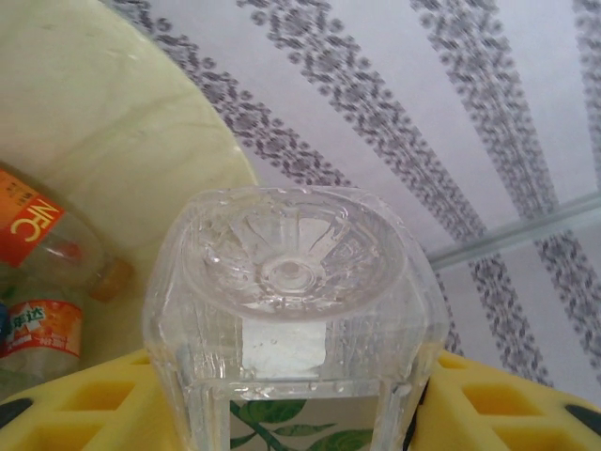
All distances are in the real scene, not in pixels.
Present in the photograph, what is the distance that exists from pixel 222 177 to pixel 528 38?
39.5 cm

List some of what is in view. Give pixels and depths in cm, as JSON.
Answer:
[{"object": "orange-labelled bottle", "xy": [38, 231], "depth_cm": 27.7}]

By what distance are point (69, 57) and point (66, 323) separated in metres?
0.208

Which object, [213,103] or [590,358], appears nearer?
[213,103]

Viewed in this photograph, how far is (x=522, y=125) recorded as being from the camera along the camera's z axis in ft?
1.752

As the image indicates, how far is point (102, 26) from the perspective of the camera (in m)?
0.227

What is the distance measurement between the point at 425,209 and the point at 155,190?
0.541 metres

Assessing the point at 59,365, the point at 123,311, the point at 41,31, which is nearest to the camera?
the point at 41,31

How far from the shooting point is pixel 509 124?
532 millimetres

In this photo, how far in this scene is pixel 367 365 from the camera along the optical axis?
0.236 feet

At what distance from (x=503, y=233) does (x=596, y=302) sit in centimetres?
19.9

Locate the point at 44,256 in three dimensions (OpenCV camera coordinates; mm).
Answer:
(-198, 22, 289)

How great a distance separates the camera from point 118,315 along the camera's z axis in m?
0.333

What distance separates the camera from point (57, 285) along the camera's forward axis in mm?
312

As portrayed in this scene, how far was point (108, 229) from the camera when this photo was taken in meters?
0.331

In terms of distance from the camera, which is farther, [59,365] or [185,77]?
[59,365]

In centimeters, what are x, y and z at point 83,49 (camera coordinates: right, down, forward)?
(-13.6, -11.6, 23.5)

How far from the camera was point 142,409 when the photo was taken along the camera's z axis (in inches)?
2.58
